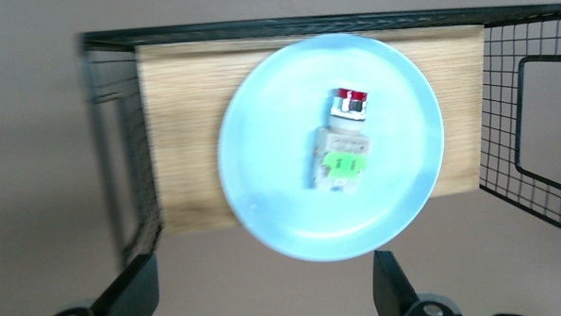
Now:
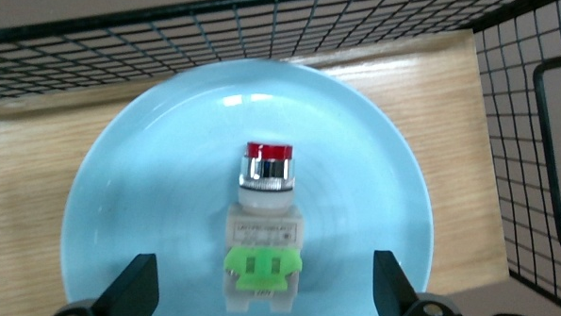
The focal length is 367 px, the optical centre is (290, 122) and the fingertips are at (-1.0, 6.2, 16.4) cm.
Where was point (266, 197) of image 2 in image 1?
[349, 123]
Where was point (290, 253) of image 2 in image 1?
[362, 158]
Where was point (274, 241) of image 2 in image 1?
[355, 150]
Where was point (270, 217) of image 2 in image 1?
[352, 135]
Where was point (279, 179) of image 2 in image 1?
[359, 113]
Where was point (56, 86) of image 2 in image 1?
[212, 39]
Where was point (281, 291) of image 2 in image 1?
[353, 180]
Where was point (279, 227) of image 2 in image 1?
[358, 142]
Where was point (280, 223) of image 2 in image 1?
[359, 139]
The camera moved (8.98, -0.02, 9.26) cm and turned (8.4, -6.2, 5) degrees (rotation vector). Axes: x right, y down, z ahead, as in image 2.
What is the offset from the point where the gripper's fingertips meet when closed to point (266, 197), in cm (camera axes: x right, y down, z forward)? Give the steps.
Same point in image 1: (349, 123)
Lens distortion: small
With the camera's turn undone = (349, 123) rotated by (-8.4, 6.2, -5) degrees = (394, 171)
Shift in x = 394 − 266 = 128 px
Pixels from centre = 394 − 290 = 104 px
Depth = (focal length × move right − pixels from centre × move ahead) / shift = (367 × 8.98 − 104 × 9.26) / 128 = (3295.66 − 963.04) / 128 = 2332.62 / 128 = 18.2 cm
Right of the camera = (x − centre x) × depth / focal length = (266 − 290) × 18.2 / 367 = -1.2 cm
Down from the camera = (y − centre y) × depth / focal length = (197 − 122) × 18.2 / 367 = 3.7 cm
From the fingertips = (right, down, depth) − fingertips = (-1.2, 3.7, 18.2) − (-1.0, 6.2, 16.4) = (-0.2, -2.5, 1.8) cm
Between the fingers? no
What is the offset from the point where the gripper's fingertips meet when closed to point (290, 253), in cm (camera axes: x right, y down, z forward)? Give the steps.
Same point in image 1: (362, 158)
Lens distortion: small
With the camera's turn undone = (362, 158) rotated by (-8.4, 6.2, -5) degrees = (412, 207)
Shift in x = 412 − 290 = 122 px
Pixels from centre = 412 − 290 = 122 px
Depth = (focal length × move right − pixels from centre × move ahead) / shift = (367 × 8.98 − 122 × 9.26) / 122 = (3295.66 − 1129.72) / 122 = 2165.94 / 122 = 17.8 cm
Right of the camera = (x − centre x) × depth / focal length = (290 − 290) × 17.8 / 367 = 0.0 cm
Down from the camera = (y − centre y) × depth / focal length = (253 − 122) × 17.8 / 367 = 6.4 cm
From the fingertips = (right, down, depth) − fingertips = (0.0, 6.4, 17.8) − (-1.0, 6.2, 16.4) = (1.0, 0.2, 1.4) cm
Between the fingers? maybe
